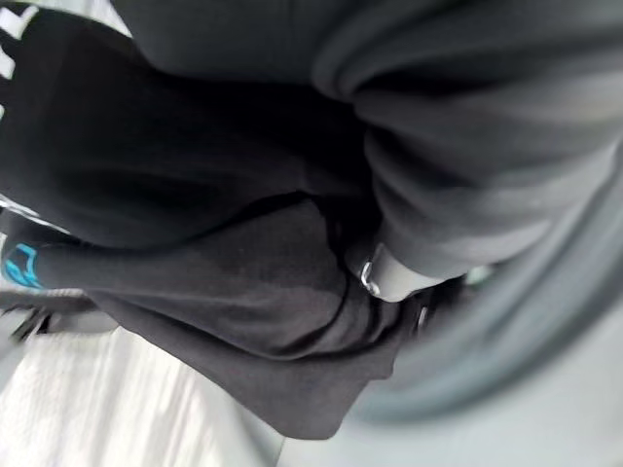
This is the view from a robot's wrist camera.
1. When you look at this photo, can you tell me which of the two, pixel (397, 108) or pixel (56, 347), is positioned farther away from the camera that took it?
pixel (56, 347)
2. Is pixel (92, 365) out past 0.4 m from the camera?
yes
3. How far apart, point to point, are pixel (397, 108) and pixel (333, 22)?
about 0.020 m
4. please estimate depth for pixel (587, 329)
about 0.105 m
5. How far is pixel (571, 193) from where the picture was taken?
about 0.063 m
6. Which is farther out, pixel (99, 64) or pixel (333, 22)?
pixel (99, 64)
